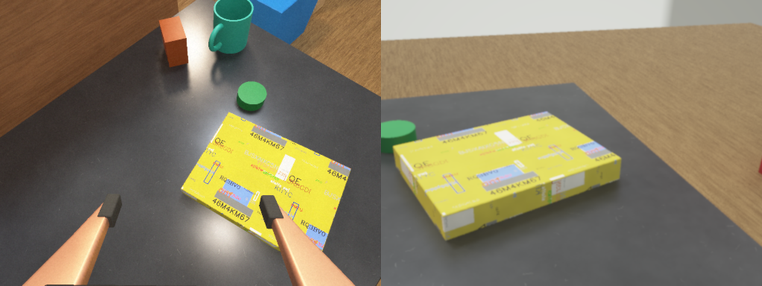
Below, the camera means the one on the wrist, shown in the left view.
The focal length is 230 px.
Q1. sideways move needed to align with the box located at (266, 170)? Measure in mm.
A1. Just about 112 mm right.

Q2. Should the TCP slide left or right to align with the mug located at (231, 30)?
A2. Going by the photo, right.

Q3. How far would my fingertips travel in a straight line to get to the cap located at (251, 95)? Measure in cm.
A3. I estimate 31.9 cm.

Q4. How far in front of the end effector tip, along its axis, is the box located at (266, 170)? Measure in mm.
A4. Estimated 180 mm.

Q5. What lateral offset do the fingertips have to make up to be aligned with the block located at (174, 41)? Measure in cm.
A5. Roughly 3.1 cm left.

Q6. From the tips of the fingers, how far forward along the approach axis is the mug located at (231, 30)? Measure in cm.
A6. Around 38.1 cm forward.

